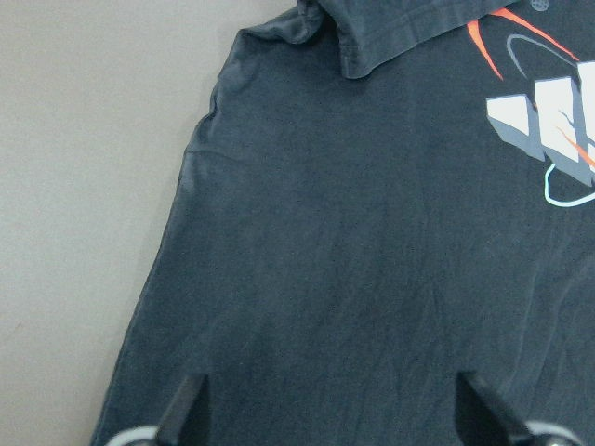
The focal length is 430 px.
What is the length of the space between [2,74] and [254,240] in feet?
0.509

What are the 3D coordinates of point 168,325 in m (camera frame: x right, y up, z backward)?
(-0.064, -0.050, -0.215)

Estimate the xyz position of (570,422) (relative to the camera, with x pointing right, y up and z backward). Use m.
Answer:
(0.169, -0.123, -0.267)

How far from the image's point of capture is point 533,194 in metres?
0.286

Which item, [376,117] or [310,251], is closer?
[310,251]

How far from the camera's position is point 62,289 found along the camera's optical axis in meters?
0.209

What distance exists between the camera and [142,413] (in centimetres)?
20.4

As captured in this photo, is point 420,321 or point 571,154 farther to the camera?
point 571,154

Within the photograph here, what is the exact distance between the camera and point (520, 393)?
10.30 inches

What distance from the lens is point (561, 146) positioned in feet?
0.973

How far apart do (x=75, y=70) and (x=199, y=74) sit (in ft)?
0.215

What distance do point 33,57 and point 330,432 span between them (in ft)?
0.829

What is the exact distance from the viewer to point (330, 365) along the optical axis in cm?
23.0

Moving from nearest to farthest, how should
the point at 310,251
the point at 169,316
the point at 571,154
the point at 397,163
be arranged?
the point at 169,316 → the point at 310,251 → the point at 397,163 → the point at 571,154

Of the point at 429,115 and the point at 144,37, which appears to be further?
the point at 429,115

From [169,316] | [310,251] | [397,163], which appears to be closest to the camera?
[169,316]

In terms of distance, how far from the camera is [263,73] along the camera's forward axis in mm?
247

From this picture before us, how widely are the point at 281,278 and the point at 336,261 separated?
0.107 feet

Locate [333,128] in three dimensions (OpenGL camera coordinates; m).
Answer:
(0.021, 0.057, -0.255)

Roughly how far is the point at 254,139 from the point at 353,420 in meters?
0.161

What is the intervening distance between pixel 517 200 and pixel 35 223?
280 mm

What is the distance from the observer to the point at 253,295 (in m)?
0.226

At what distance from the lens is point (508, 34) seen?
11.67 inches
